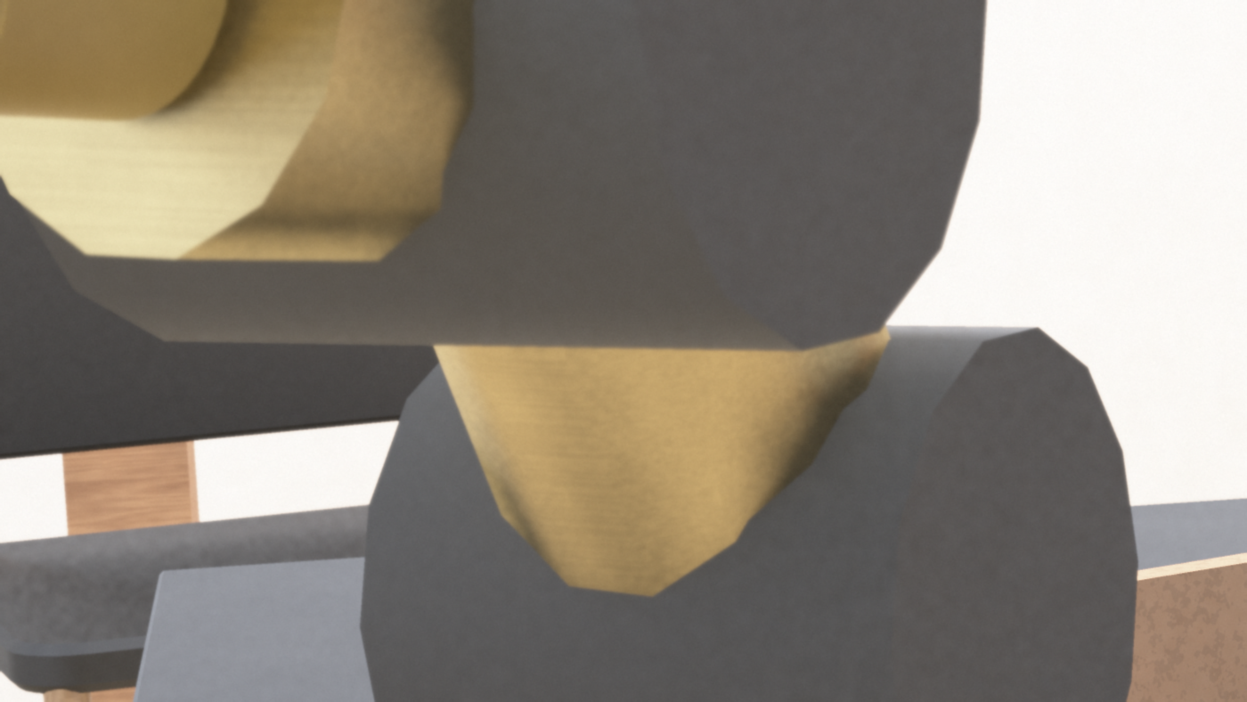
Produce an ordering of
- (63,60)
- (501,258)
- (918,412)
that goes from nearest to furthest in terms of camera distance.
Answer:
(63,60) < (501,258) < (918,412)

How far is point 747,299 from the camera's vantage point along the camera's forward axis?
0.54 m

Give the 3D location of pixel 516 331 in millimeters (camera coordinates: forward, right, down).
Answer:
(571, -15, -3)

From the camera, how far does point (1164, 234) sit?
166.58 inches

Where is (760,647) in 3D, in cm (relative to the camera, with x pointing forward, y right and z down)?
(70.0, 2.4, 5.2)

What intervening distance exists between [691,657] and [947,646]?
45 millimetres

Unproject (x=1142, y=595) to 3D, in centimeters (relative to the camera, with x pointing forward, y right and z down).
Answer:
(115.2, 15.0, 7.1)

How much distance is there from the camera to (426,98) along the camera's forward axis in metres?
0.53

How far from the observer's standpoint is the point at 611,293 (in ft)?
1.79

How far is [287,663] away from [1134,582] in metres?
0.76

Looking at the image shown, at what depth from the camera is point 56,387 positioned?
271.9cm

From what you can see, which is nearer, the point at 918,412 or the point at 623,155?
the point at 623,155

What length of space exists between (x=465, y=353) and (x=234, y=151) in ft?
0.59

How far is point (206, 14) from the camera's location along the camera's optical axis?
0.52 meters

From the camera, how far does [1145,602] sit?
3.782 feet

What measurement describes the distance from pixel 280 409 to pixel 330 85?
2.27 m

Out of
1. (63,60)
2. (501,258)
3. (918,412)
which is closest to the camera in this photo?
(63,60)

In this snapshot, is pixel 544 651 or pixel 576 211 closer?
pixel 576 211

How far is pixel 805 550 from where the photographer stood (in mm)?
698

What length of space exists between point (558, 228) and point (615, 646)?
0.19 m

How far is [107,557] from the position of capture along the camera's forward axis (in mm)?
2645

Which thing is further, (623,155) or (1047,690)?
(1047,690)

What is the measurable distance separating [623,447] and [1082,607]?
0.356ft
